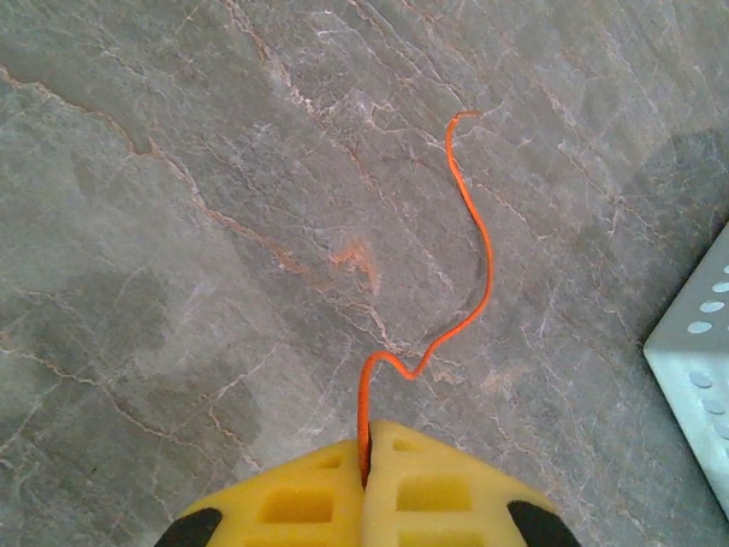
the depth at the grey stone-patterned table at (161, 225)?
Maybe 12.7 cm.
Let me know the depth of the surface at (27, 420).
It's 10.9 cm away.
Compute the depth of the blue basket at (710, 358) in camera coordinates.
Estimated at 19.1 cm.
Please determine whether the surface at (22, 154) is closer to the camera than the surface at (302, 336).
Yes
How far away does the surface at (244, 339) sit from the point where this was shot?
Somewhere near 13.5 cm.
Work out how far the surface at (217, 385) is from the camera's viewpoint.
The surface at (217, 385) sits about 13.1 cm away.
